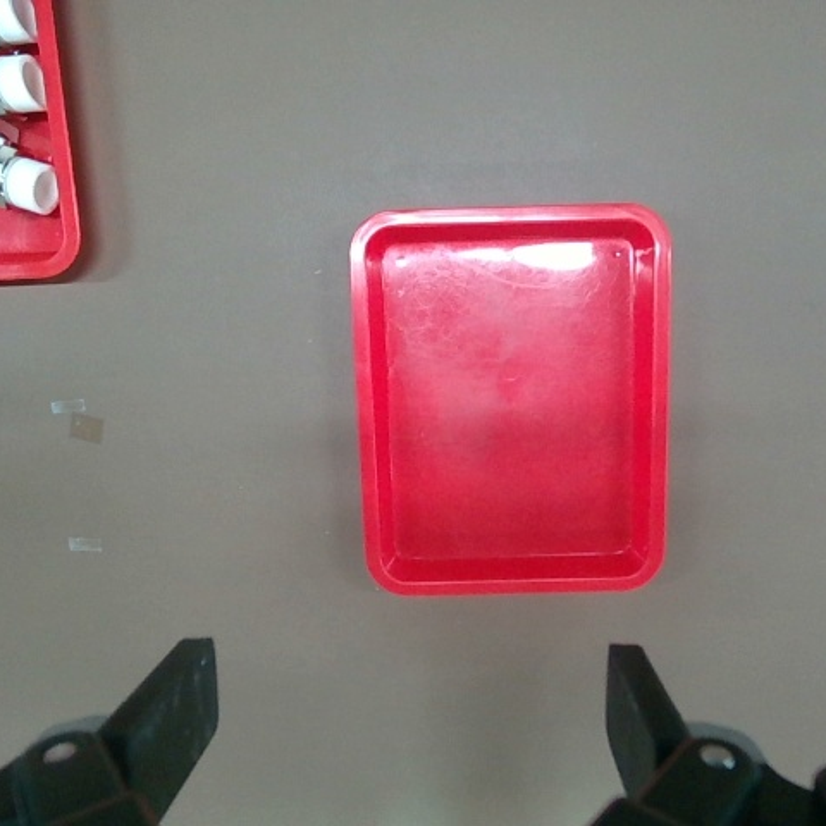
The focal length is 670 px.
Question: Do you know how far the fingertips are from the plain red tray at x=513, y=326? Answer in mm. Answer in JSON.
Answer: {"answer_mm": 445}

